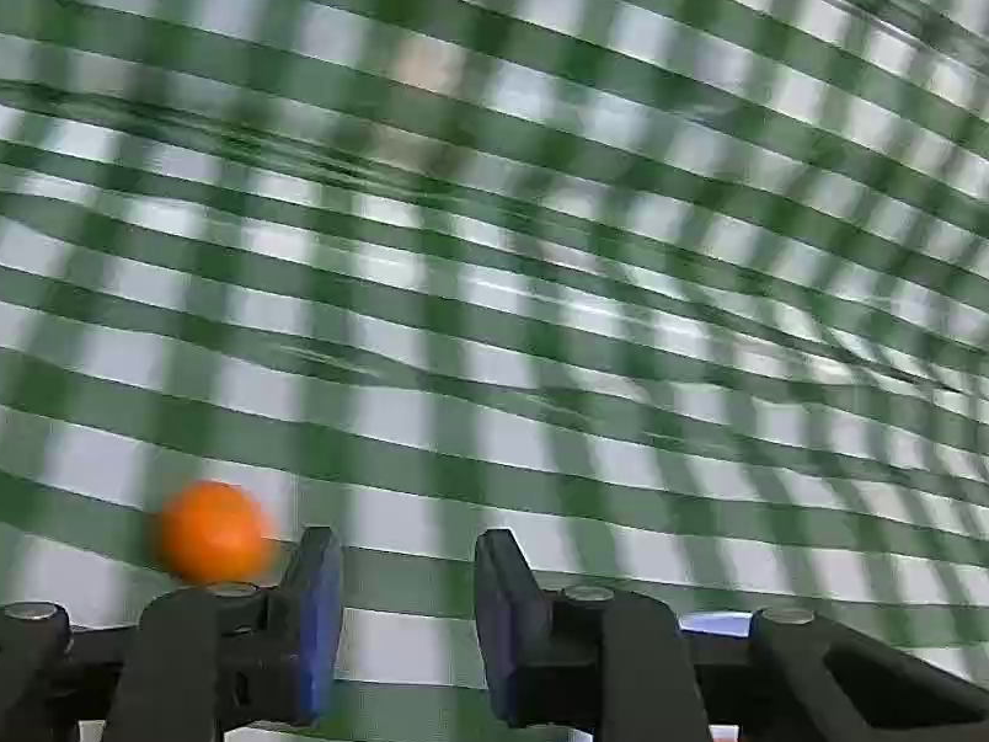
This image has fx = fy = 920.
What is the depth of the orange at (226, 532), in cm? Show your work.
Actual size ~ 4.0 cm
Edges: (159, 532), (270, 532)
Size in the image = 270 - 159 = 111 px
Distance = focal length * actual size / size in the image = 920 * 4.0 / 111 = 33.2 cm
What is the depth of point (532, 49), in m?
0.534
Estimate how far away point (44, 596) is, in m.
0.288
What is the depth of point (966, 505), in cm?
52.8
